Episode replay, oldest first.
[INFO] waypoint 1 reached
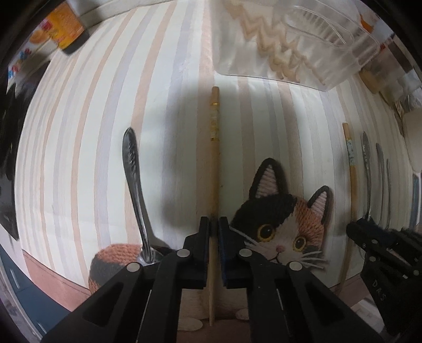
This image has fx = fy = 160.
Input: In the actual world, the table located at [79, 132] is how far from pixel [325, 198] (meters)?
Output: 0.276 m.
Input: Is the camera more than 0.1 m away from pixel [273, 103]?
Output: Yes.
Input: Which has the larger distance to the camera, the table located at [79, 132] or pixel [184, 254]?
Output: The table located at [79, 132].
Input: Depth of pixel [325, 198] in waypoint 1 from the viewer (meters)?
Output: 0.133 m.
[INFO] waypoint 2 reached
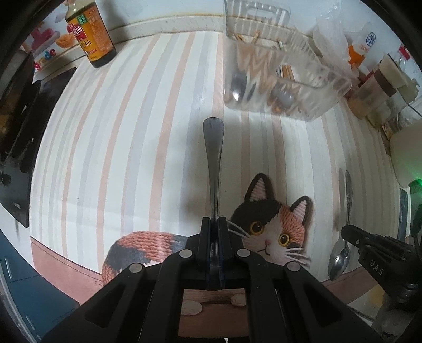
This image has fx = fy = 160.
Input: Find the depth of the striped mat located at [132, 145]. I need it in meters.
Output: 0.189 m.
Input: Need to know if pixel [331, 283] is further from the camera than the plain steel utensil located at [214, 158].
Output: Yes.
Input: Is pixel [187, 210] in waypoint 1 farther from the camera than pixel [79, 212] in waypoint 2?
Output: No.
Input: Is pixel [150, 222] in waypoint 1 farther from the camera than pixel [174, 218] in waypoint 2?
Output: No.
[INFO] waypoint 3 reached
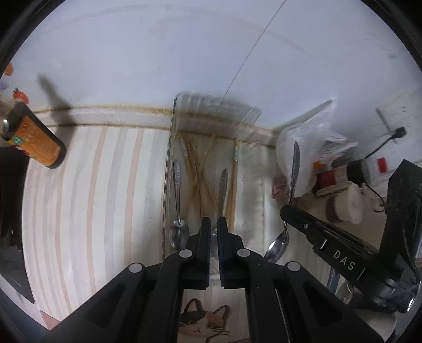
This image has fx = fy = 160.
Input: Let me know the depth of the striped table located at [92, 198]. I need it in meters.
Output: 0.238 m.
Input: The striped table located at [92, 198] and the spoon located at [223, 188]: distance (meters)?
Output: 0.256 m.
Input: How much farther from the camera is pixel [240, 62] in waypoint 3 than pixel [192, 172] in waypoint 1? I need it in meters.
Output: 0.030 m.
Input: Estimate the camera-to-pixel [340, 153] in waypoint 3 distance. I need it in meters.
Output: 0.240 m.
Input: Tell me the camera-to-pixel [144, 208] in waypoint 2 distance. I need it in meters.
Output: 0.175 m.
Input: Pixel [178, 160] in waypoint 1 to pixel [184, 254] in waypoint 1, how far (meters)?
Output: 0.079 m.
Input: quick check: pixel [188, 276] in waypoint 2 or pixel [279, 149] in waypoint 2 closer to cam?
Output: Pixel [188, 276] in waypoint 2.
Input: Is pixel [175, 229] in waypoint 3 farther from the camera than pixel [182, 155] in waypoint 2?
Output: Yes.
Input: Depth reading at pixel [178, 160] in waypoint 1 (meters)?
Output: 0.132 m.
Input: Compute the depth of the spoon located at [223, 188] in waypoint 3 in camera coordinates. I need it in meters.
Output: 0.314 m.
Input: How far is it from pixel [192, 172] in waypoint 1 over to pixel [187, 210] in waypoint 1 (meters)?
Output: 0.031 m.
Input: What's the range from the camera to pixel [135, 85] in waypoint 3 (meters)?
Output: 0.196 m.
